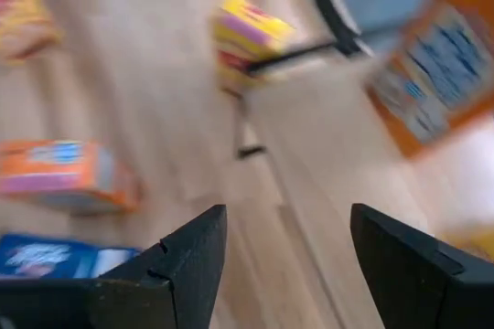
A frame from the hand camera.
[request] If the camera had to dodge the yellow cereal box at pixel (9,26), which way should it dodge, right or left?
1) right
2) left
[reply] 1)
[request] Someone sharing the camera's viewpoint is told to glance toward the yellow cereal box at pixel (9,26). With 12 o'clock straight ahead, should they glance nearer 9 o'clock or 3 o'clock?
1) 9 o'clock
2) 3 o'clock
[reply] 1)
